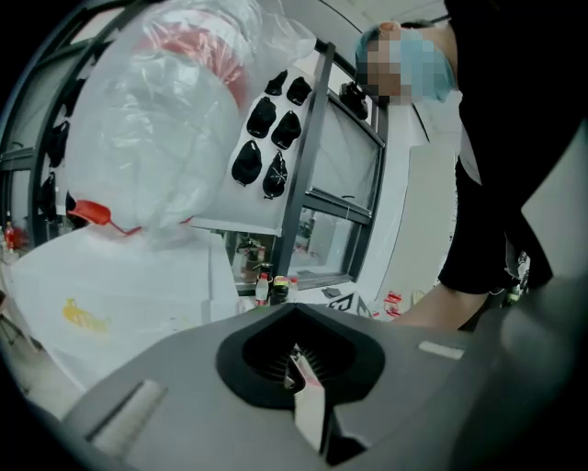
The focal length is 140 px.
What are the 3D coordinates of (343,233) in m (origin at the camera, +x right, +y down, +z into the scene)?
(0.458, -0.018, 1.243)

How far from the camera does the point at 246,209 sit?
2.440 feet

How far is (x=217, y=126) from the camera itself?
125 mm

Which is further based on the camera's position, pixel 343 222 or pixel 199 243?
pixel 343 222

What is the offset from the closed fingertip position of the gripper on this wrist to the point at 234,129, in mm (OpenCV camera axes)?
(-96, -211, 58)

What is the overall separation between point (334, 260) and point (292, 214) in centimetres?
72.4

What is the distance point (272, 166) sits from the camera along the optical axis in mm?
733

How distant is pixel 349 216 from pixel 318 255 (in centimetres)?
41.4

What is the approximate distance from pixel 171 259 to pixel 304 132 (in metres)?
0.926

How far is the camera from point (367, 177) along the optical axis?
3.721 feet

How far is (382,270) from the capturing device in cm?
111.6

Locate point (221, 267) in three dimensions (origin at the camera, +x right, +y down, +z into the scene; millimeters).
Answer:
(-91, 41, 162)

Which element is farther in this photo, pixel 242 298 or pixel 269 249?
pixel 269 249

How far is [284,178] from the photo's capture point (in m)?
0.744

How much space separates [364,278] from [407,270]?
0.425 metres

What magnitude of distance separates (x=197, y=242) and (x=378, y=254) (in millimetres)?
1375

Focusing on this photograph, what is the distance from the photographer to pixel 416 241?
0.909 meters

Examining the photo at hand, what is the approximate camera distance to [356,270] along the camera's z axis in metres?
1.332

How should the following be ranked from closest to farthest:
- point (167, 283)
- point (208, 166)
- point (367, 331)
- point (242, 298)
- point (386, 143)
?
1. point (367, 331)
2. point (167, 283)
3. point (208, 166)
4. point (242, 298)
5. point (386, 143)

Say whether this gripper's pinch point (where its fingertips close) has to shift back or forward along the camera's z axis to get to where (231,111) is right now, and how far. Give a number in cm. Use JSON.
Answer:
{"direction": "forward", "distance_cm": 2.6}

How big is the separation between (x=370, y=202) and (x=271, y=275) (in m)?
1.128

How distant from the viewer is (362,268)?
129.7 centimetres

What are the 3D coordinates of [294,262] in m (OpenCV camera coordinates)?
(0.005, 0.205, 1.017)

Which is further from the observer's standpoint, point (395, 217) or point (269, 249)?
point (395, 217)

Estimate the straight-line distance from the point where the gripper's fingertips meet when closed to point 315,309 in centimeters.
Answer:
1.9

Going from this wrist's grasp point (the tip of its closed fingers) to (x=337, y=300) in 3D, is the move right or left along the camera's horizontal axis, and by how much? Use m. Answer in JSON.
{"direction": "right", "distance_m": 0.067}

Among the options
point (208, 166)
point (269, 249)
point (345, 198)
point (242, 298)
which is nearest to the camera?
point (208, 166)
